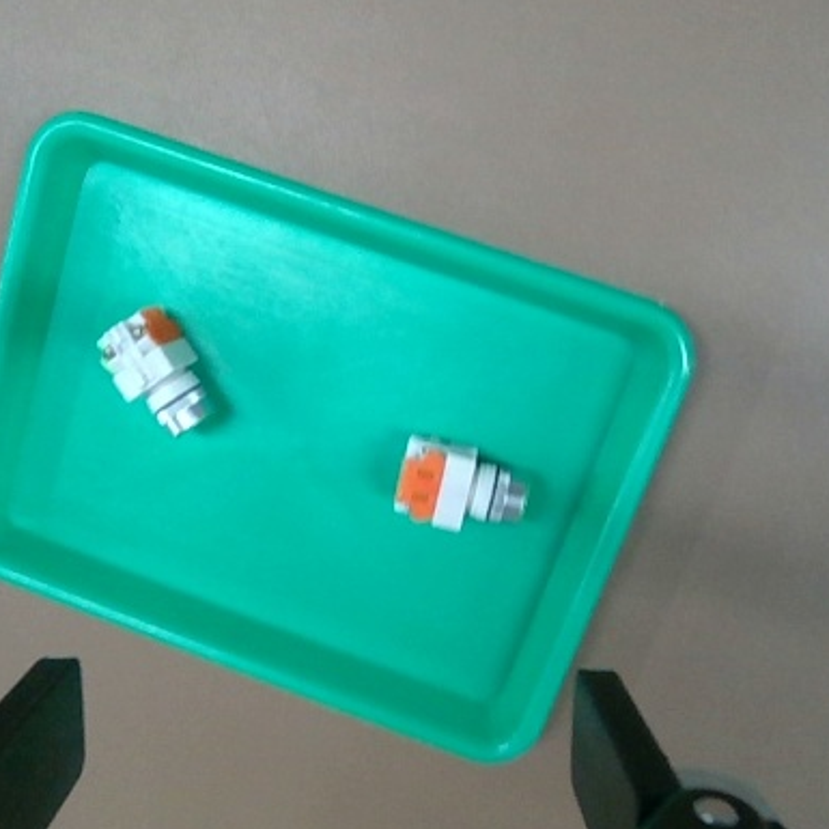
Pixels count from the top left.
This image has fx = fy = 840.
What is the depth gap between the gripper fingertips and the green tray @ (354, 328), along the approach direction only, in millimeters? 271 mm
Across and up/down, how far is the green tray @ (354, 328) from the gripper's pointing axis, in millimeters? Left 4 mm; up 76 mm
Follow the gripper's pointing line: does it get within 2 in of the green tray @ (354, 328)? Nope
